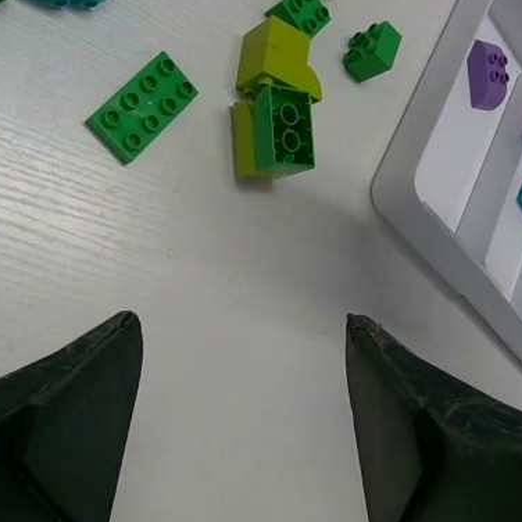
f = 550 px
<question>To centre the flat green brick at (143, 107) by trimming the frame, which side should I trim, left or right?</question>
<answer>Right.</answer>
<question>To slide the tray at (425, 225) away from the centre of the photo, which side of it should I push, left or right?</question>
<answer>Left.</answer>
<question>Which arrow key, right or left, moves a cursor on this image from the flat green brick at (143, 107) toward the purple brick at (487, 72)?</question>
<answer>Right.</answer>
